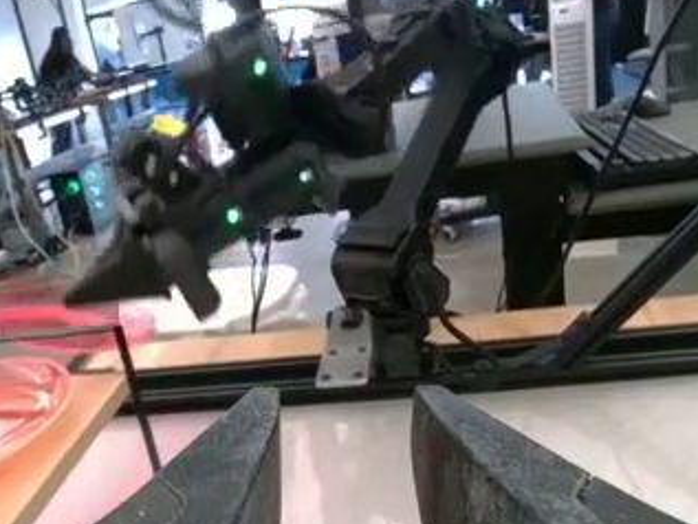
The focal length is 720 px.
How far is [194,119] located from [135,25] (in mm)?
4497

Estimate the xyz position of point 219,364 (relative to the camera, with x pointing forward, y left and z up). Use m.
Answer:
(0.741, 0.138, -0.108)

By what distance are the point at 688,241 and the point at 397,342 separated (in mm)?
258

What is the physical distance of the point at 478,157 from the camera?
36.57 inches

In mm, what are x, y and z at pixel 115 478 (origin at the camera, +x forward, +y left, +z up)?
(594, 203, -188)

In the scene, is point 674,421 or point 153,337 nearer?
point 674,421

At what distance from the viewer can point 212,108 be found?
1.521 feet

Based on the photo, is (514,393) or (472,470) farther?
(514,393)

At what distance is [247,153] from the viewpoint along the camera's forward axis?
483 millimetres

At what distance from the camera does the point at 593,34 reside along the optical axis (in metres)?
3.036

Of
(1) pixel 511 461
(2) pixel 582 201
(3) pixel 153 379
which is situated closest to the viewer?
(1) pixel 511 461

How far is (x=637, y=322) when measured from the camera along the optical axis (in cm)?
72.2

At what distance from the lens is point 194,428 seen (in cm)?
65.3

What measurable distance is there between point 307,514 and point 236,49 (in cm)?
33.3

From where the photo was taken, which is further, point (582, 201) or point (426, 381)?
point (582, 201)

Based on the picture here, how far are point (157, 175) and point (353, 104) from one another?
0.568 ft

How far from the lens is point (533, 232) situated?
3.146ft

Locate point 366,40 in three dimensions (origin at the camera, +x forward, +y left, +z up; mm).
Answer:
(638, -13, 192)

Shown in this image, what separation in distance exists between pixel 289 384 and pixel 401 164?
234 mm

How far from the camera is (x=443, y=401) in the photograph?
0.326 feet

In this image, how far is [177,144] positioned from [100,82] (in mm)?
4377

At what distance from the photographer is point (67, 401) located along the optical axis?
0.405 meters

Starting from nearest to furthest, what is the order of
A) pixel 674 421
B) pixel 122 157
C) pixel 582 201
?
pixel 122 157 → pixel 674 421 → pixel 582 201
